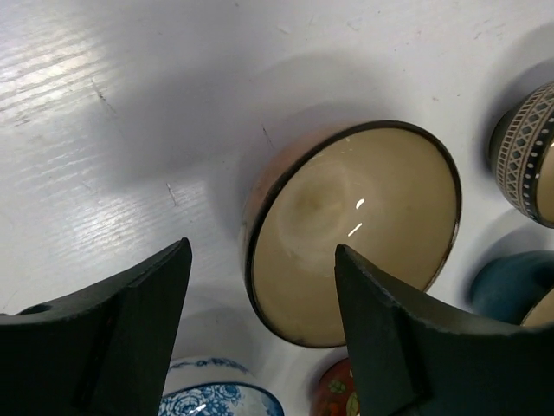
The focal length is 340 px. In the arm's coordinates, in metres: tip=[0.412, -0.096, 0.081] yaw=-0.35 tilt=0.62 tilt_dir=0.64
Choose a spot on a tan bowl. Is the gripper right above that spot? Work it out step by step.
Tan bowl: pixel (372, 186)
Where the gripper would land: (259, 247)
Offset right in the image: about 0.093 m
Offset up in the image: about 0.006 m
Image right, in the arm's axes = (cos(yaw), sin(yaw)) = (cos(-0.35), sin(-0.35)) = (0.939, -0.343)
Image up, in the arm's axes = (-sin(yaw), cos(yaw)) = (0.343, 0.939)
Move = offset right * image right + offset up * image up = 0.093 * (0.939, -0.343) + 0.006 * (0.343, 0.939) = (0.089, -0.026) m
Goal = tip + move = (0.412, -0.096) + (0.089, -0.026) = (0.501, -0.122) m
Length of the move = sqrt(0.089^2 + (-0.026)^2) = 0.093 m
Lined up (within 0.02 m)? 0.093 >= 0.02, so no
